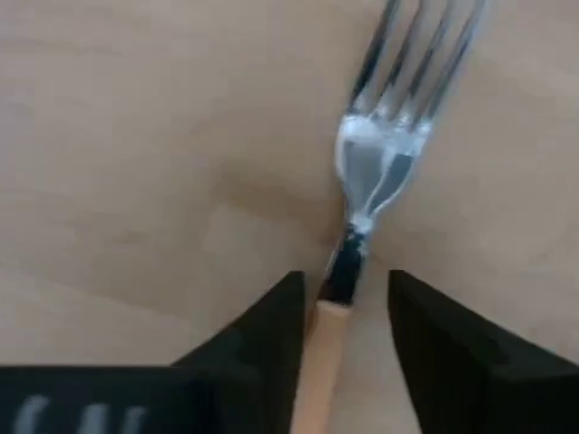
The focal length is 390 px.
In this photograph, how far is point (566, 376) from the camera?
40 millimetres

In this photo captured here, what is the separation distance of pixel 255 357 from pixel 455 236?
74 millimetres

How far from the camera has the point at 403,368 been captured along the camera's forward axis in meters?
0.091

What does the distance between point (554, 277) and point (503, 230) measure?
0.024 m

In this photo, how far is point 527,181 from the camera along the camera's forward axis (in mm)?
109

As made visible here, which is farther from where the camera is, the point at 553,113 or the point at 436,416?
the point at 553,113

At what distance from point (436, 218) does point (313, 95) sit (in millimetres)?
48

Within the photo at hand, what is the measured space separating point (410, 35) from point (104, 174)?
85 millimetres

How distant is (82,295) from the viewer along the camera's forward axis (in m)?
0.102

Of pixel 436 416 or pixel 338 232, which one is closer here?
pixel 436 416

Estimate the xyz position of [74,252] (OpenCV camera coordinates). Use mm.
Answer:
(-54, 9, 100)

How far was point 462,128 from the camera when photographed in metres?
0.105

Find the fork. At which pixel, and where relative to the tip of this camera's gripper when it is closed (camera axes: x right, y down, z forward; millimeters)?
(384, 152), offset (10, -36, -6)

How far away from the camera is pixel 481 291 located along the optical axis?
0.373 feet

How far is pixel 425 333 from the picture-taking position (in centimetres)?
7.6

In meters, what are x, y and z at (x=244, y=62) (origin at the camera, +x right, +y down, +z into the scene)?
(-0.011, -0.038, 0.096)

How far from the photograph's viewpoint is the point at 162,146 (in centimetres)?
9.8
